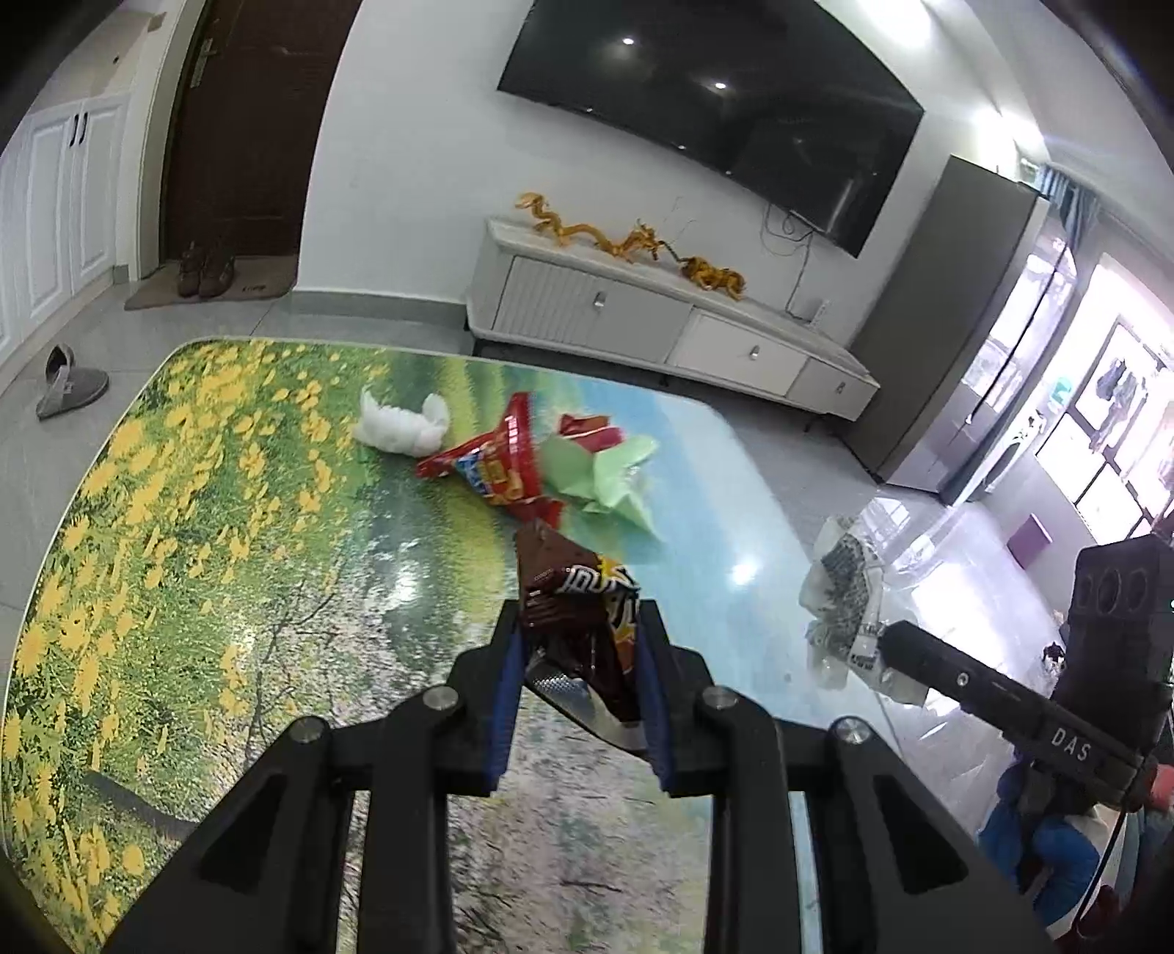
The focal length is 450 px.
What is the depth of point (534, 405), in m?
0.386
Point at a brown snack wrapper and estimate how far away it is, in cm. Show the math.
Location: (580, 601)
Endpoints: (521, 622), (635, 621)
Apparent size = sqrt((635 - 521)**2 + (622 - 621)**2) = 114 px
True size ~ 2.9 cm
Depth = focal length * true size / apparent size = 450 * 2.9 / 114 = 11.4 cm
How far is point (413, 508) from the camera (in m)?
0.263
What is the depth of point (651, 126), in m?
1.019
